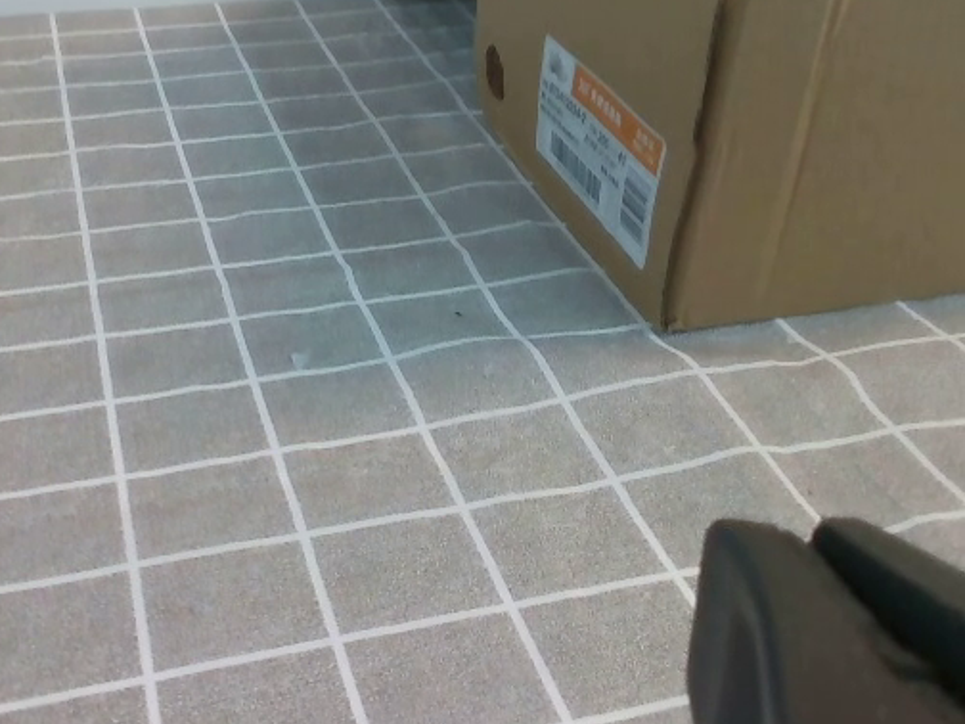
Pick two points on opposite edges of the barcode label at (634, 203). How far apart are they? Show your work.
Actual span ≈ 2.3 cm
Edges: (634, 177), (634, 240)
Span in pixels = 240 − 177 = 63 px
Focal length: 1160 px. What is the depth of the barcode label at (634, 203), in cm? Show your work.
Depth = focal length × actual span / span in pixels = 1160 × 2.3 / 63 = 42.3 cm
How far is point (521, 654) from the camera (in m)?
0.30
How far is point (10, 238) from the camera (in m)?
0.47
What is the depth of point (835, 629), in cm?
8.7
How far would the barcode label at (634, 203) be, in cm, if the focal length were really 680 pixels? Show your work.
Depth = focal length × actual span / span in pixels = 680 × 2.3 / 63 = 24.8 cm
